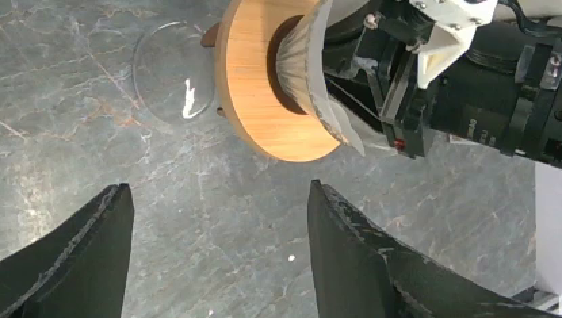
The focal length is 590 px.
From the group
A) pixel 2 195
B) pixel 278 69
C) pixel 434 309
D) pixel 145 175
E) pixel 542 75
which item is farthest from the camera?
pixel 145 175

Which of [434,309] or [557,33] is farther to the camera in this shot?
[557,33]

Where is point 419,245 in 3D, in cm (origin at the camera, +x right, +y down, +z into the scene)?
(15.7, 9.9, 70.2)

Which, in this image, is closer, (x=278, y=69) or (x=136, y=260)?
(x=278, y=69)

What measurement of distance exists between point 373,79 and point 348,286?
16.6cm

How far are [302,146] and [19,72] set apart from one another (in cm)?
20.1

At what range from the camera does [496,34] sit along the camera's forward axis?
26.2cm

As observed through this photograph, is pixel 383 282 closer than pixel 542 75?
Yes

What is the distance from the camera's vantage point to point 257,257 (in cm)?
54.2

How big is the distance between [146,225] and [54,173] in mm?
88

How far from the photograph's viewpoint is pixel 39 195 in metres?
0.403

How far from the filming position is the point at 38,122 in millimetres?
397

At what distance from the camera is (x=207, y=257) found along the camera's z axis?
0.505 metres

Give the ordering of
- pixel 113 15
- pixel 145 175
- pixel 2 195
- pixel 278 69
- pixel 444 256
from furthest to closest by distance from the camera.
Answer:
1. pixel 444 256
2. pixel 145 175
3. pixel 113 15
4. pixel 2 195
5. pixel 278 69

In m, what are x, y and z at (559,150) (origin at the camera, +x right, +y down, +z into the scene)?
(0.117, -0.004, 0.259)

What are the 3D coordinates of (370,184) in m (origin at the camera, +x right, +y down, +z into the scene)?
(0.092, 0.026, 0.635)

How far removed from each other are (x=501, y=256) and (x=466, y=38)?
68.1 centimetres

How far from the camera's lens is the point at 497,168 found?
0.799m

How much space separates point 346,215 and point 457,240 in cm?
66.7

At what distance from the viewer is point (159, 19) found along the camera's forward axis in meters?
0.453

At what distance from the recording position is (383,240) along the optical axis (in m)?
0.108

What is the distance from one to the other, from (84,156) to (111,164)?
23 millimetres

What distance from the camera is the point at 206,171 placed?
0.495 metres
